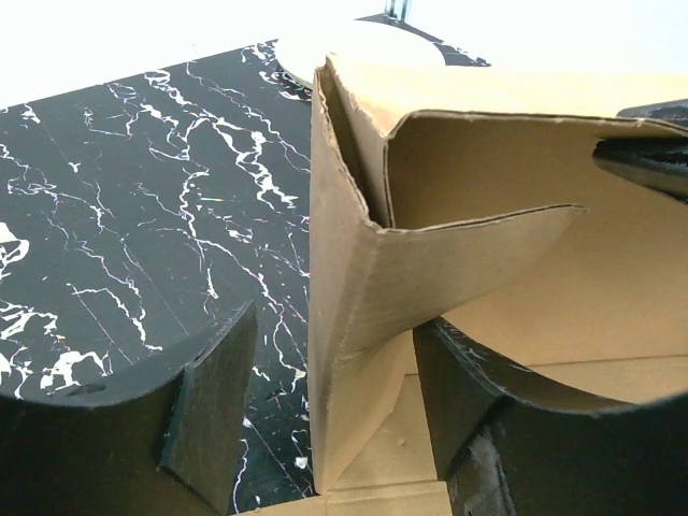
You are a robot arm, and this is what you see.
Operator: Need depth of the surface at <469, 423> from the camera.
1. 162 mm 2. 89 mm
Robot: 2
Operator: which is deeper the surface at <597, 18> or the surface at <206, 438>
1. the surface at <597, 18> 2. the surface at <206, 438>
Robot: 1
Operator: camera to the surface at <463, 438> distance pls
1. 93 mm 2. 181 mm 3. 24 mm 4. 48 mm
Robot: 1
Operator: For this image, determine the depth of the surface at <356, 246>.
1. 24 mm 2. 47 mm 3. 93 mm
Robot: 3
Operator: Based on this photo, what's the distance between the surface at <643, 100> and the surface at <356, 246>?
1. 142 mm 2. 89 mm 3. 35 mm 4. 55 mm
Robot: 2
